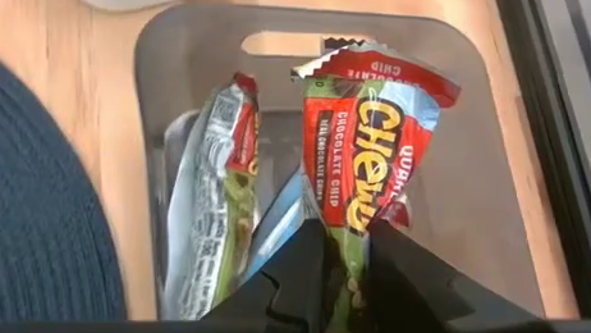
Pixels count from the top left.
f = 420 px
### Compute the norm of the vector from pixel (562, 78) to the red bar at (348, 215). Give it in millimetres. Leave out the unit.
258

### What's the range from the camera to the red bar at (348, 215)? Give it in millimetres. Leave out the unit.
94

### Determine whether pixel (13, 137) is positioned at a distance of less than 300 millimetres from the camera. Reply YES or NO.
YES

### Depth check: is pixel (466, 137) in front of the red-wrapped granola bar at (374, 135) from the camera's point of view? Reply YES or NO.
NO

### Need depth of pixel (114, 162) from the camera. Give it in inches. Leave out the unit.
7.7

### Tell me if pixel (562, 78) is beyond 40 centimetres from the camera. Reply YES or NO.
NO

